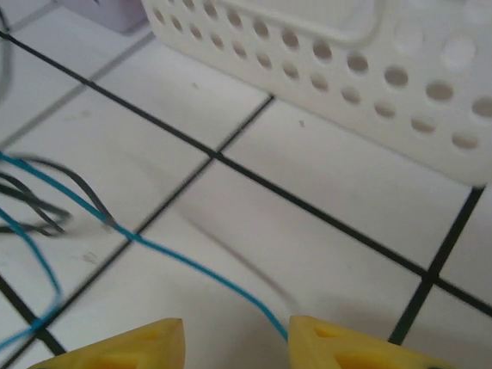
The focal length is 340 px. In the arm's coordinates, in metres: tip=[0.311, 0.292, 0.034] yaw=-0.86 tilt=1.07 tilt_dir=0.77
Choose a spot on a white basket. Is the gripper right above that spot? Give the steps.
White basket: at (412, 81)
Spot straight below the gripper: (244, 353)
Offset right in the picture: about 0.062 m
Offset up in the picture: about 0.075 m
Picture right, in the arm's axes = (cos(yaw), sin(yaw)) = (cos(-0.86), sin(-0.86)) = (0.652, -0.758)
Picture up, in the arm's axes = (-sin(yaw), cos(yaw)) = (0.758, 0.652)
Move = offset right * picture right + offset up * picture up = 0.062 * (0.652, -0.758) + 0.075 * (0.758, 0.652) = (0.097, 0.002) m
Goal = tip + move = (0.311, 0.292) + (0.097, 0.002) = (0.408, 0.294) m
Distance to move = sqrt(0.097^2 + 0.002^2) = 0.097 m
Lined up (within 0.02 m)? 0.097 >= 0.02, so no
